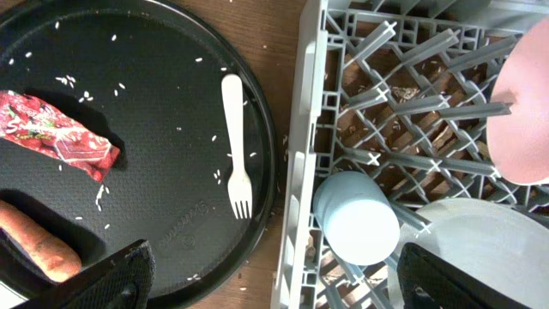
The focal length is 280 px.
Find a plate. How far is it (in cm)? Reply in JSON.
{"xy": [480, 257], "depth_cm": 24.8}
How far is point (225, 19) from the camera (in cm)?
30.9
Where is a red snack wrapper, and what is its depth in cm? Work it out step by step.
Position in the image: (59, 136)
Opposite edges: (45, 155), (63, 113)
Size in the image = sqrt((63 - 45)^2 + (155 - 113)^2) = 46 px
True size: about 5.0 cm
Distance from the camera = focal length * true size / size in the image = 280 * 5.0 / 46 = 30.4 cm
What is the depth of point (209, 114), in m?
0.312
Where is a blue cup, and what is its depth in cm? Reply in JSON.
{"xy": [356, 218], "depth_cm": 22.0}
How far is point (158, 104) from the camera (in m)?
0.310
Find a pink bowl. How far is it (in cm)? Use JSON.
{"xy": [523, 112], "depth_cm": 22.4}
